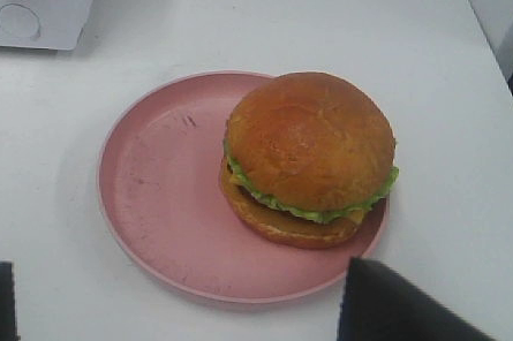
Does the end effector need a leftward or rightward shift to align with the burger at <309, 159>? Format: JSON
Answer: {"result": "right"}
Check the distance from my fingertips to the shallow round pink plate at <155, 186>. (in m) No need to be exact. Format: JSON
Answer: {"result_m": 0.32}
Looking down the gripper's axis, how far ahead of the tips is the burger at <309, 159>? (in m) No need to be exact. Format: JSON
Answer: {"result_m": 0.21}
